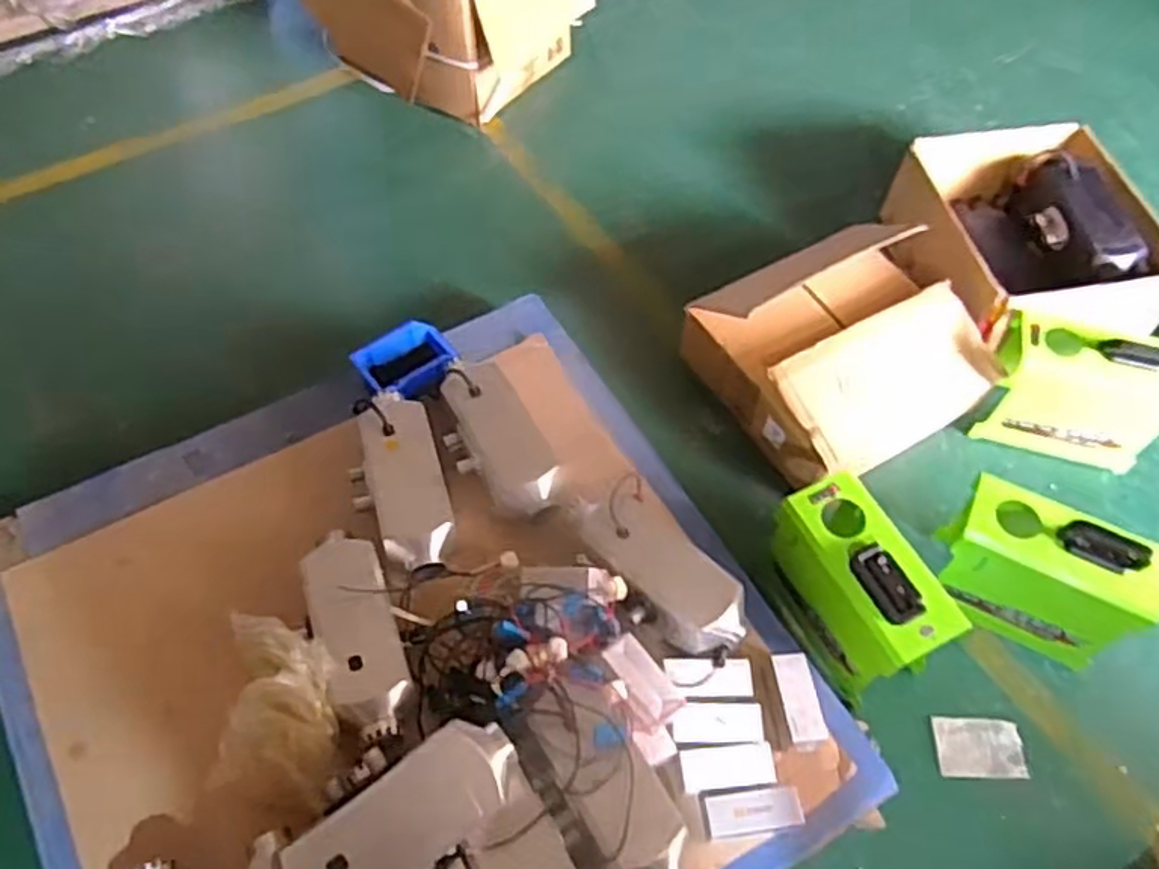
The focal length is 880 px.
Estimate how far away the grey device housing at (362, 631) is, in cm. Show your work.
Edges: (330, 534), (383, 728)
Actual size ~ 29.7 cm
Apparent size = sqrt((383 - 330)**2 + (728 - 534)**2) = 201 px
Distance from the camera = focal length * actual size / apparent size = 880 * 29.7 / 201 = 130.0 cm
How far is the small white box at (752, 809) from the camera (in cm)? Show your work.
Edges: (704, 818), (801, 805)
Actual size ~ 13.9 cm
Apparent size = sqrt((801 - 704)**2 + (818 - 805)**2) = 98 px
Distance from the camera = focal length * actual size / apparent size = 880 * 13.9 / 98 = 124.8 cm
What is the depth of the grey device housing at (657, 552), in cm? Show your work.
Edges: (599, 486), (736, 648)
Actual size ~ 33.6 cm
Apparent size = sqrt((736 - 599)**2 + (648 - 486)**2) = 212 px
Distance from the camera = focal length * actual size / apparent size = 880 * 33.6 / 212 = 139.5 cm
